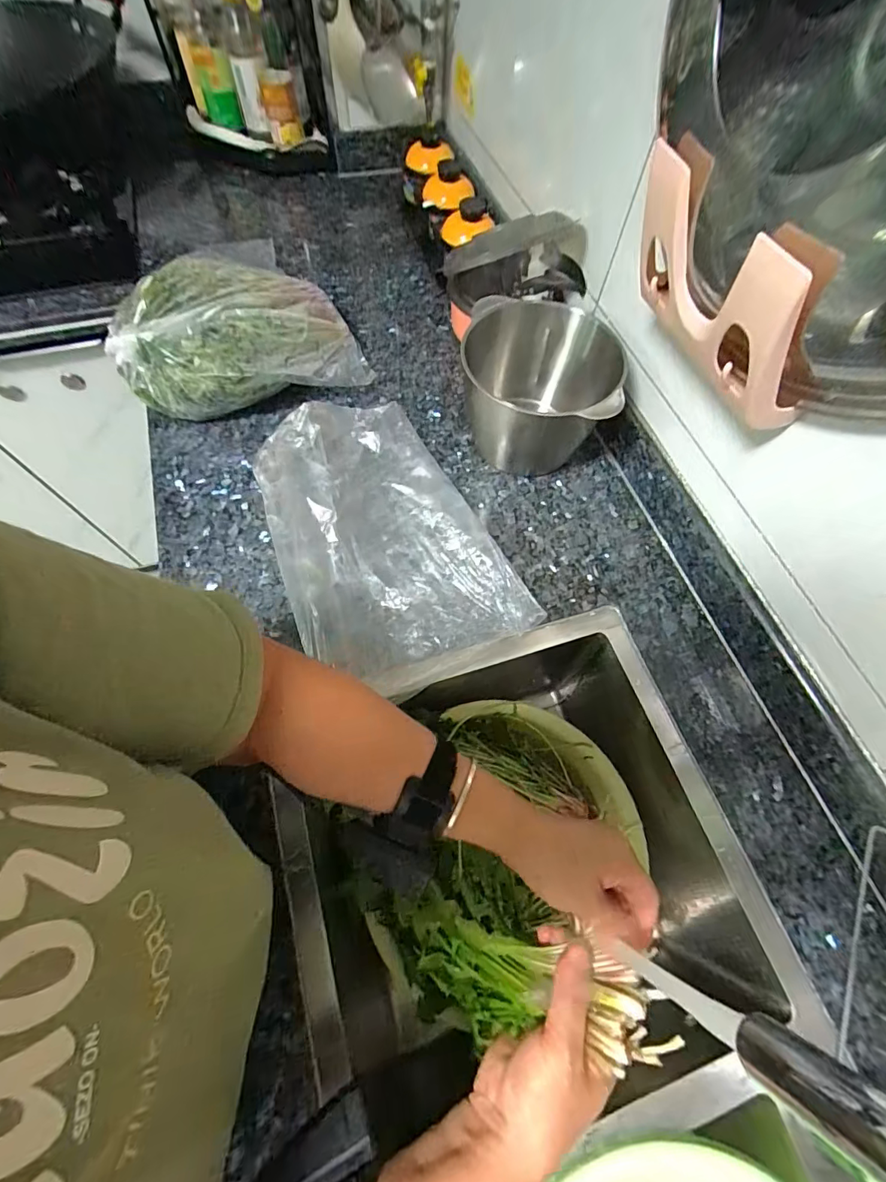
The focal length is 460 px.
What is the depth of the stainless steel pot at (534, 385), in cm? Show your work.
Edges: (543, 299), (543, 475)
True size ~ 22.0 cm
Size in pixels = 475 - 299 = 176 px
Distance = focal length * true size / size in pixels = 460 * 22.0 / 176 = 57.5 cm
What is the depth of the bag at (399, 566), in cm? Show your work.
Edges: (289, 413), (463, 663)
True size ~ 35.1 cm
Size in pixels = sqrt((463 - 289)**2 + (663 - 413)**2) = 305 px
Distance = focal length * true size / size in pixels = 460 * 35.1 / 305 = 52.9 cm
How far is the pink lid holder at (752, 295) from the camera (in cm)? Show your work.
Edges: (659, 137), (779, 431)
True size ~ 24.7 cm
Size in pixels = sqrt((779 - 659)**2 + (431 - 137)**2) = 318 px
Distance = focal length * true size / size in pixels = 460 * 24.7 / 318 = 35.7 cm
